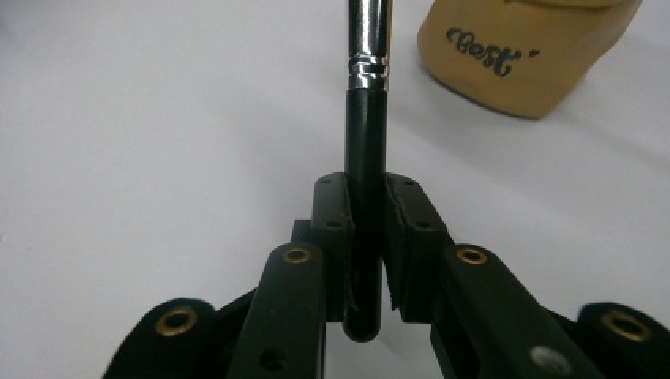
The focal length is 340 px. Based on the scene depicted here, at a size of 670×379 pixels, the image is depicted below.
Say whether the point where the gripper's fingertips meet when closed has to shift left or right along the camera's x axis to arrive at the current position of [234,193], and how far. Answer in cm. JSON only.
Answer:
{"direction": "left", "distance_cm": 5.6}

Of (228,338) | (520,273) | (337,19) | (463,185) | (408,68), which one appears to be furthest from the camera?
(337,19)

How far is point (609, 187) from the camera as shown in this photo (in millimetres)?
146

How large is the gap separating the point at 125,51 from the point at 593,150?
0.892 feet

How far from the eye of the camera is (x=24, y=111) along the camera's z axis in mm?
202

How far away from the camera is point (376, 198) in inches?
3.52

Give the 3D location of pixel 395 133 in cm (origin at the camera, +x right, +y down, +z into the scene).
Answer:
(3.0, -2.8, 17.0)

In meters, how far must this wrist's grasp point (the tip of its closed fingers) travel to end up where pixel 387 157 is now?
0.058

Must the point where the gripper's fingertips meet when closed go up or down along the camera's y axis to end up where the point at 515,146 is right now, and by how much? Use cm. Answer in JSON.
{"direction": "up", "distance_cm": 2.7}

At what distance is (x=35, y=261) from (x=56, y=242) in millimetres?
11

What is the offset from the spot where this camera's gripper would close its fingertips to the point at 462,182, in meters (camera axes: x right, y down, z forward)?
(0.048, -0.010, 0.041)

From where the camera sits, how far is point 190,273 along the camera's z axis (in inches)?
5.67

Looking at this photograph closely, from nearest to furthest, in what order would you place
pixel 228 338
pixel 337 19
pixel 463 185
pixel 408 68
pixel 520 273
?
1. pixel 228 338
2. pixel 520 273
3. pixel 463 185
4. pixel 408 68
5. pixel 337 19

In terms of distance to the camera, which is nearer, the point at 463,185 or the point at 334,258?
the point at 334,258

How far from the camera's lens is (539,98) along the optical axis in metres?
0.152

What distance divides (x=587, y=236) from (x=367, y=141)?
0.111m

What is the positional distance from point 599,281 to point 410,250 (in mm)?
103

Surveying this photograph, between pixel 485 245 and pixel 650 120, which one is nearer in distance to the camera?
pixel 485 245

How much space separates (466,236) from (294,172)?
81mm

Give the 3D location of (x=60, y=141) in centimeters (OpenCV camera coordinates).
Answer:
(-15.0, -2.6, 18.7)

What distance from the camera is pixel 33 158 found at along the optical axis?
0.599 ft

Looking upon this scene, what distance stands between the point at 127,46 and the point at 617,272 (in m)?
0.289

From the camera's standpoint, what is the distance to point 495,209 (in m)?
0.146

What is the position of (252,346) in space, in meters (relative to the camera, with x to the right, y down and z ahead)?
(-0.012, 0.022, 0.048)

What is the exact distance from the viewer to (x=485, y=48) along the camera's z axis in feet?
0.470

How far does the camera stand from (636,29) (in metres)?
0.192

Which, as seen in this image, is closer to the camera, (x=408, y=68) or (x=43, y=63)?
(x=408, y=68)
